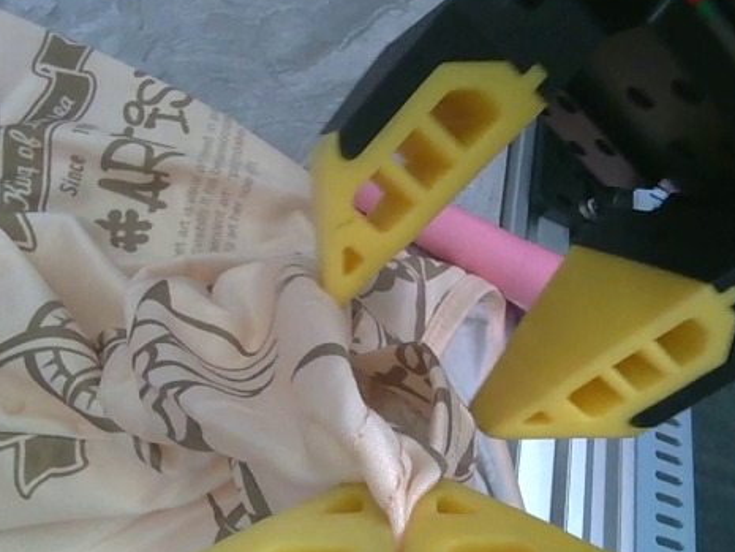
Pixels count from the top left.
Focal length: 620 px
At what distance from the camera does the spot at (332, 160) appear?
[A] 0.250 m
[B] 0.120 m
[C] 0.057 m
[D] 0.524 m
B
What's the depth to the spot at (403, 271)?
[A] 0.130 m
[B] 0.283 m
B
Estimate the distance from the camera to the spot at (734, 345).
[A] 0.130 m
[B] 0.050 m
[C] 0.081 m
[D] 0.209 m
A
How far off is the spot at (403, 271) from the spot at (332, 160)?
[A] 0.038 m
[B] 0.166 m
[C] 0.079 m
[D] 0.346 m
B
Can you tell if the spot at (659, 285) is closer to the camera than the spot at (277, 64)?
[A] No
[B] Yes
B
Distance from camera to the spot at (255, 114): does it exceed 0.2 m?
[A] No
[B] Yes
B
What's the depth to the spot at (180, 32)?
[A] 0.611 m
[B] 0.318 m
B
